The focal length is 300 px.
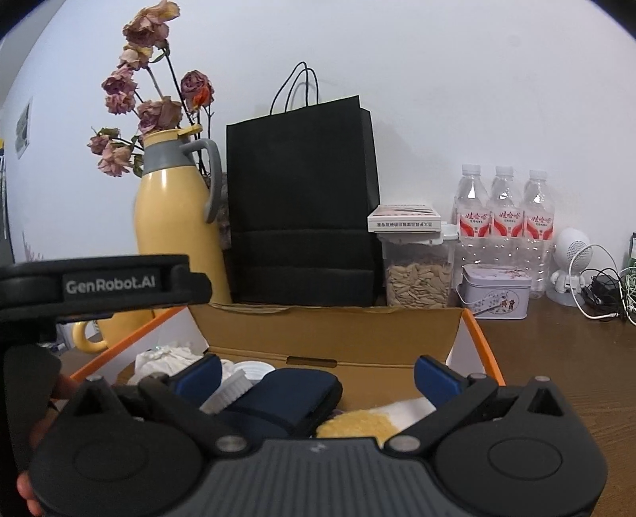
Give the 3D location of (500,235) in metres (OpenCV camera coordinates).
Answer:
(0.302, -0.086, 0.421)

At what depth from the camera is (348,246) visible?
0.446 m

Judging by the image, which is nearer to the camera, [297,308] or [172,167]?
[297,308]

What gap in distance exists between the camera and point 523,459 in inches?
1.64

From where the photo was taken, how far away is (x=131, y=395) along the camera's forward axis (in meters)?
0.074

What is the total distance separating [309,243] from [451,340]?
274mm

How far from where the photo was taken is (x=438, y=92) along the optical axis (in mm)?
414

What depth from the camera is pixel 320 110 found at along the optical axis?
0.395m

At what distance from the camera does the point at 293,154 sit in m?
0.439

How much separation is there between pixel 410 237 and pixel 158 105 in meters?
0.461

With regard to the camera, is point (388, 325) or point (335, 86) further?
point (335, 86)

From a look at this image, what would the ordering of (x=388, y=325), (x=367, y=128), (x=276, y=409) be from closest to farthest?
1. (x=276, y=409)
2. (x=388, y=325)
3. (x=367, y=128)

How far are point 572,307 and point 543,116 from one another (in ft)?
1.156

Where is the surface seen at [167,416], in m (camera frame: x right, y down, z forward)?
(-0.040, 0.034, 0.065)

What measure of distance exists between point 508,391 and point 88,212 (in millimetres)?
1249

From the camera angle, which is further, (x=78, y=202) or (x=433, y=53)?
(x=78, y=202)

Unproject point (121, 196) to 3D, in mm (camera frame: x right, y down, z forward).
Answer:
(-627, -285, 750)

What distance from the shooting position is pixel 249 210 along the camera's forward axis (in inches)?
19.60

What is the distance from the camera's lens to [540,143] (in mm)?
378

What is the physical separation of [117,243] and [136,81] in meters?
0.530

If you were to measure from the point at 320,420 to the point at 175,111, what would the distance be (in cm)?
51.2

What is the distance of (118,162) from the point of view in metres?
0.426

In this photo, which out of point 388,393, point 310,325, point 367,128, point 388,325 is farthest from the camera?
point 367,128
